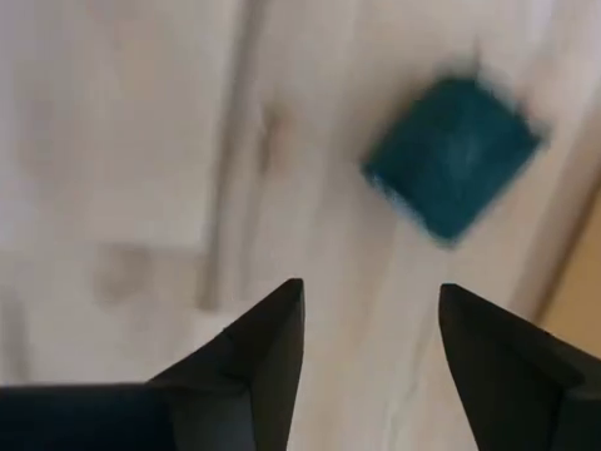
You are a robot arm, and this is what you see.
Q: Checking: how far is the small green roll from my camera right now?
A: The depth is 16.4 cm.
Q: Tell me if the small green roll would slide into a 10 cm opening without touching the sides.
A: Yes.
